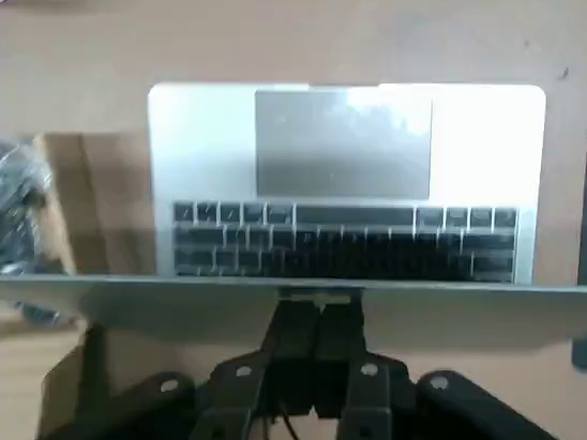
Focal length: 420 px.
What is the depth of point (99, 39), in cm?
32.4
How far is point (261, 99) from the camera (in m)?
0.320
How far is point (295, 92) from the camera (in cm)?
31.8
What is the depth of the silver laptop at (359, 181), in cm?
33.2
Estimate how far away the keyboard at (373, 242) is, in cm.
33.9
